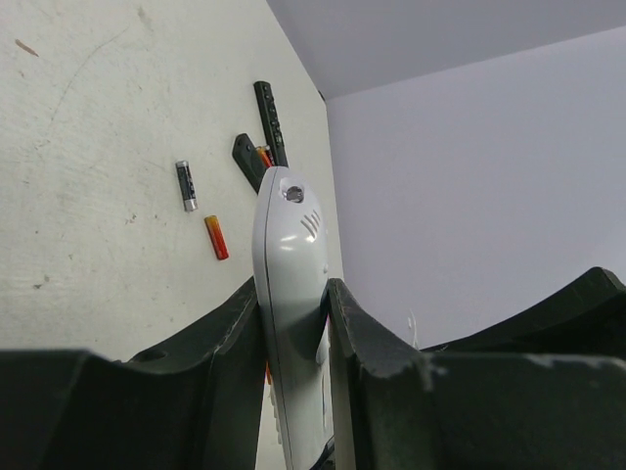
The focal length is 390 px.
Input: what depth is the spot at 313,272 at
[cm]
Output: 11.7 cm
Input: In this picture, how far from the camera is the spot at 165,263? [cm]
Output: 29.7 cm
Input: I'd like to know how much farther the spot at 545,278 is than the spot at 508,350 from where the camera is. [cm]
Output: 54.3 cm
